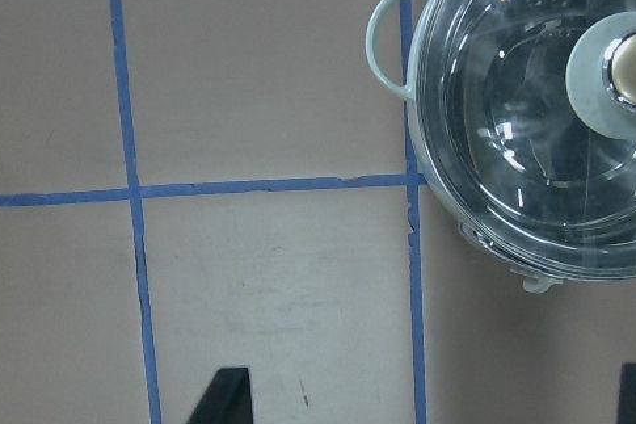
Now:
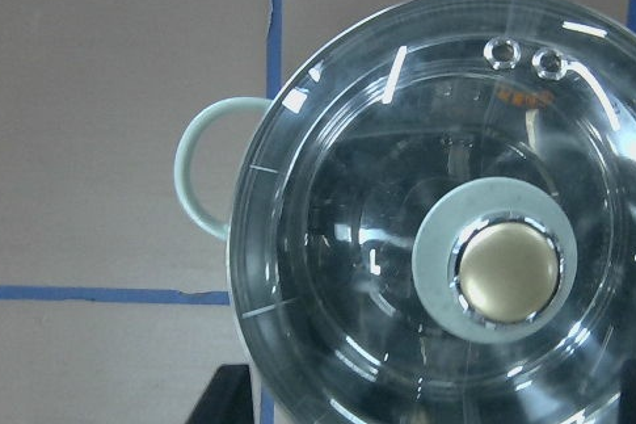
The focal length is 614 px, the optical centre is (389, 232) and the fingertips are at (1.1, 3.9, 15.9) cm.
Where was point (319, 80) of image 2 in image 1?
out of view
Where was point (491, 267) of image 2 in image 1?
out of view
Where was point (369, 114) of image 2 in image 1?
out of view
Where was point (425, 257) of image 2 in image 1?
[576, 79]
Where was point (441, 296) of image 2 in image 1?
[590, 104]
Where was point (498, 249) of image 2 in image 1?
out of view
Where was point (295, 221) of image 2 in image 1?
[459, 75]
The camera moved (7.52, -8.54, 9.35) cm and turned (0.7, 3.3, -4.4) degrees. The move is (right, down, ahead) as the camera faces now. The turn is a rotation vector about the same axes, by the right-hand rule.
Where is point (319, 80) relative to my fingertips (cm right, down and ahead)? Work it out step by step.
Match in image 1: out of view, so can't triangulate
Estimated depth ≈ 28.1 cm
Right of the camera = (x - centre x) × depth / focal length = (319 - 389) × 28.1 / 614 = -3.2 cm
Down from the camera = (y - centre y) × depth / focal length = (80 - 232) × 28.1 / 614 = -7.0 cm
From the fingertips = (right, down, depth) - fingertips = (-3.2, -7.0, 28.1) - (1.1, 3.9, 15.9) = (-4.3, -10.9, 12.2) cm
Between the fingers? no
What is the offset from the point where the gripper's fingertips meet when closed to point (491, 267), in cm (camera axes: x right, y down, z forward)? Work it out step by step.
Match in image 1: out of view, so can't triangulate
Estimated depth ≈ 23.0 cm
Right of the camera = (x - centre x) × depth / focal length = (491 - 389) × 23.0 / 614 = 3.8 cm
Down from the camera = (y - centre y) × depth / focal length = (267 - 232) × 23.0 / 614 = 1.3 cm
From the fingertips = (right, down, depth) - fingertips = (3.8, 1.3, 23.0) - (1.1, 3.9, 15.9) = (2.7, -2.6, 7.1) cm
Between the fingers? no
